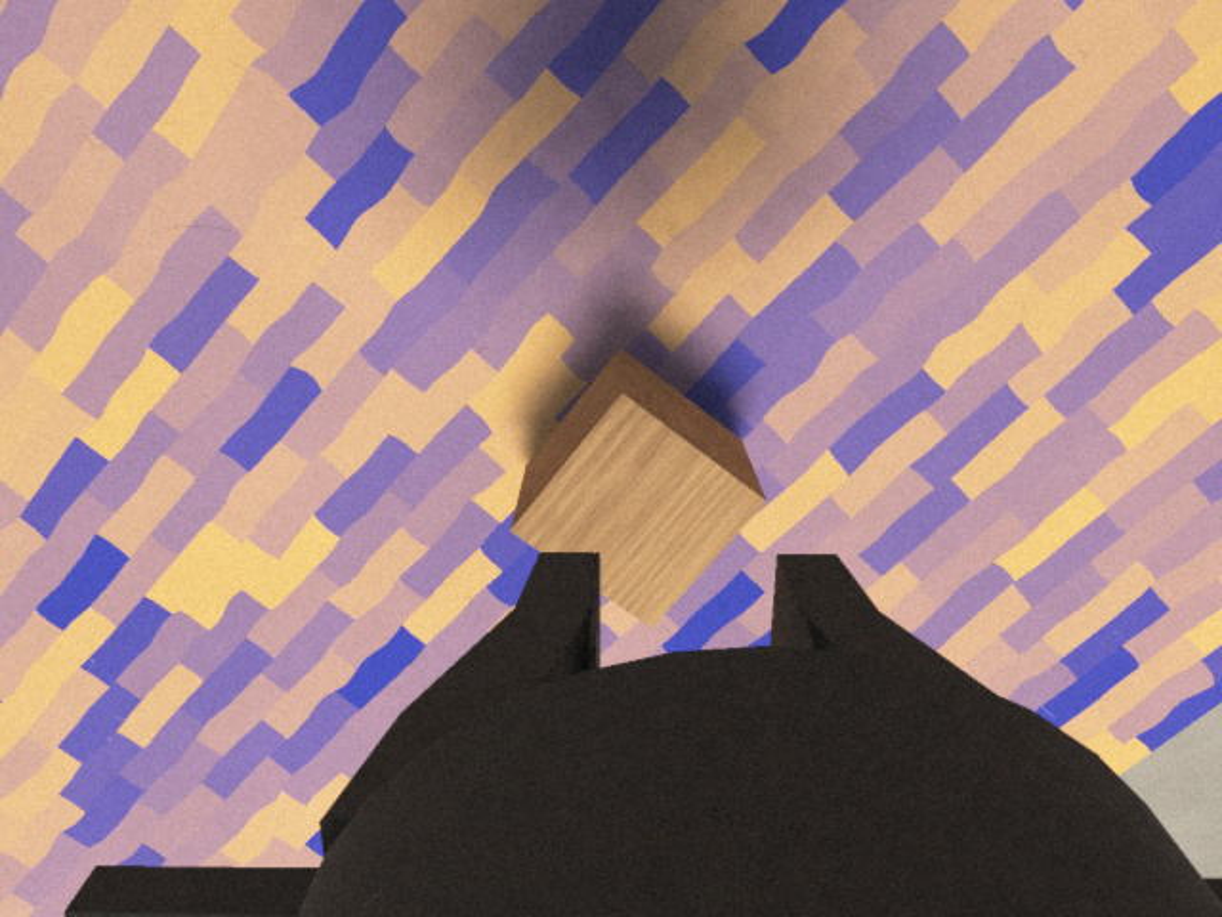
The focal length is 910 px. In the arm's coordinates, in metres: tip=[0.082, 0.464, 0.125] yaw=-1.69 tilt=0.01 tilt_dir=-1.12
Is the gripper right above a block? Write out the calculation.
Block: at (638, 488)
Going straight down, the gripper lands at: (661, 451)
Offset right in the image ~ -0.004 m
Offset up in the image ~ -0.009 m
Image right, in the arm's axes = (cos(yaw), sin(yaw)) = (cos(-1.69), sin(-1.69)) = (-0.119, -0.993)
Image up, in the arm's axes = (-sin(yaw), cos(yaw)) = (0.993, -0.119)
Move = offset right * image right + offset up * image up = -0.004 * (-0.119, -0.993) + (-0.009) * (0.993, -0.119) = (-0.008, 0.005) m
Target = tip + move = (0.082, 0.464) + (-0.008, 0.005) = (0.074, 0.469) m
Distance to move = sqrt((-0.008)**2 + 0.005**2) = 0.009 m
Lined up (within 0.02 m)? 0.009 < 0.02, so yes
